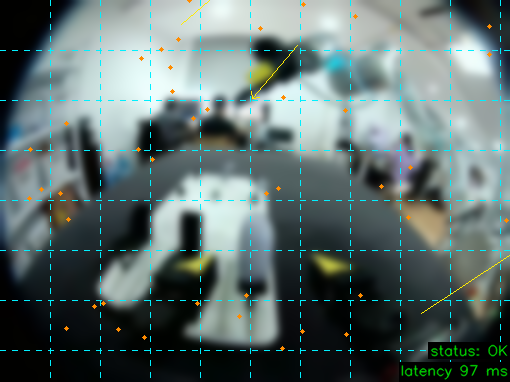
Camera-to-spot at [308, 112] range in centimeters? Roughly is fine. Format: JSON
{"result_cm": 255}
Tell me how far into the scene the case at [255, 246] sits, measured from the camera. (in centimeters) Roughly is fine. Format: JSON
{"result_cm": 10}
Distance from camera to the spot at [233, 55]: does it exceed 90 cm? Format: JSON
{"result": true}
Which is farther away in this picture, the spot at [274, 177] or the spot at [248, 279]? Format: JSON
{"result": "spot at [274, 177]"}
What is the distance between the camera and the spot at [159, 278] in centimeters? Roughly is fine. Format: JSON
{"result_cm": 6}
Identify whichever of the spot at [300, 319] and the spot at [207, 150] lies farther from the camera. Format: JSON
{"result": "spot at [207, 150]"}
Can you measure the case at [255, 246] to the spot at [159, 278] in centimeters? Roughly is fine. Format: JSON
{"result_cm": 6}
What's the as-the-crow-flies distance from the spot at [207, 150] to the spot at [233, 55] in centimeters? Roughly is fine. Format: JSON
{"result_cm": 271}
